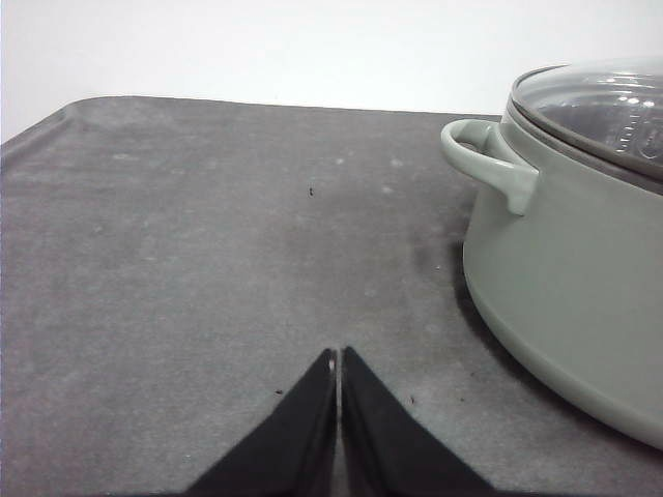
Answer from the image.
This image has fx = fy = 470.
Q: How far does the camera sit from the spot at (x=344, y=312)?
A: Roughly 31.9 cm.
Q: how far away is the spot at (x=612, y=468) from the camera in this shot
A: It's about 23.1 cm away.
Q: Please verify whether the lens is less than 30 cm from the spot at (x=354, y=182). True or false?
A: False.
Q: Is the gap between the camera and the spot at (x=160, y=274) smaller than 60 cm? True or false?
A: True.
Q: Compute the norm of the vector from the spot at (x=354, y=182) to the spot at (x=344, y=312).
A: That's roughly 21.1 cm.
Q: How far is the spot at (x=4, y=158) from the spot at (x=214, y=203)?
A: approx 24.7 cm
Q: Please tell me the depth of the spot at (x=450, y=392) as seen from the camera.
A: The spot at (x=450, y=392) sits about 26.5 cm away.
